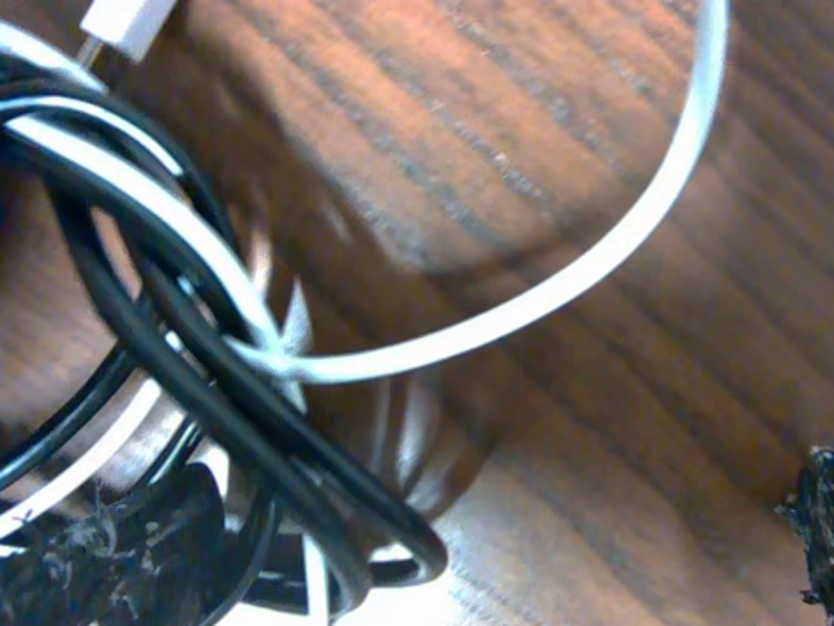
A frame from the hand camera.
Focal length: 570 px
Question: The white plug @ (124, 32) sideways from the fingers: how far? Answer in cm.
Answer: 5.9 cm to the left.

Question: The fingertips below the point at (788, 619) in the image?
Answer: No.

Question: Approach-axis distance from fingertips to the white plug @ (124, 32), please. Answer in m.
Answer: 0.028 m.

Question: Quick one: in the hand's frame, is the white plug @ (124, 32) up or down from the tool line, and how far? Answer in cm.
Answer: 7.4 cm up.

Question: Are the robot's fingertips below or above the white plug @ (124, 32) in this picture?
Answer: Below.

